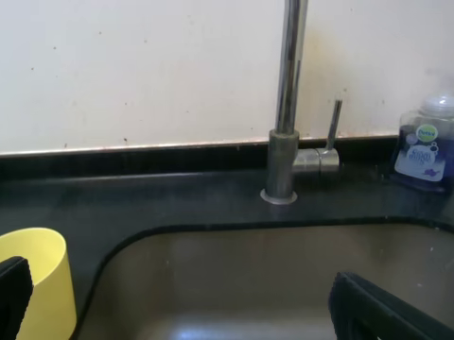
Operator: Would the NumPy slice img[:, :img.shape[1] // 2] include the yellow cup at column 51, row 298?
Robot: Yes.
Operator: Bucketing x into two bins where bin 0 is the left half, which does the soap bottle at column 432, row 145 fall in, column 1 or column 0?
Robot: Column 1.
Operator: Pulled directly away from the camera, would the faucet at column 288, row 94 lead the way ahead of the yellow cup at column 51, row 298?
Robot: Yes.
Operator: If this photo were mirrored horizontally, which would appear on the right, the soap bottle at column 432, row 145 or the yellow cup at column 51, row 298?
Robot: The yellow cup.
